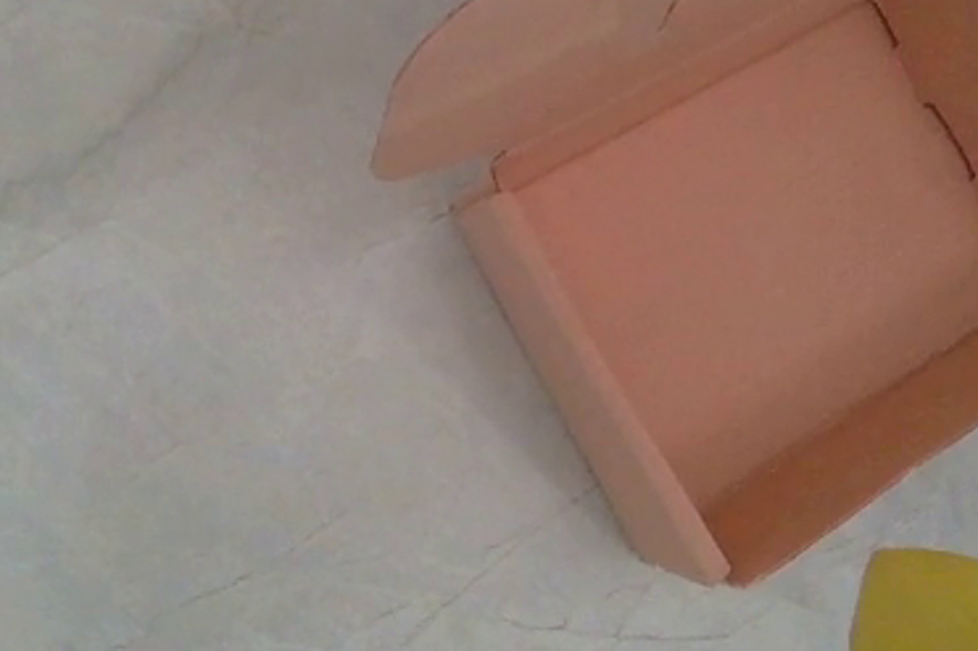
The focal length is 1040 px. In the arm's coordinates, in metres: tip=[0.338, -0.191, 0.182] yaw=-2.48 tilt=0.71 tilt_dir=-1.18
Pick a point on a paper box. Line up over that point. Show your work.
Paper box: at (794, 220)
Where the gripper would land: (252, 510)
Gap right in the image ≈ 0.149 m
Gap up in the image ≈ 0.076 m
Image right, in the arm's axes = (cos(yaw), sin(yaw)) = (cos(-2.48), sin(-2.48)) = (-0.789, -0.614)
Image up, in the arm's axes = (-sin(yaw), cos(yaw)) = (0.614, -0.789)
Move = gap right * image right + gap up * image up = 0.149 * (-0.789, -0.614) + 0.076 * (0.614, -0.789) = (-0.071, -0.151) m
Target = tip + move = (0.338, -0.191) + (-0.071, -0.151) = (0.267, -0.342) m
Distance to move = sqrt((-0.071)^2 + (-0.151)^2) = 0.167 m
Lined up already (within 0.02 m)? 0.167 >= 0.02, so no
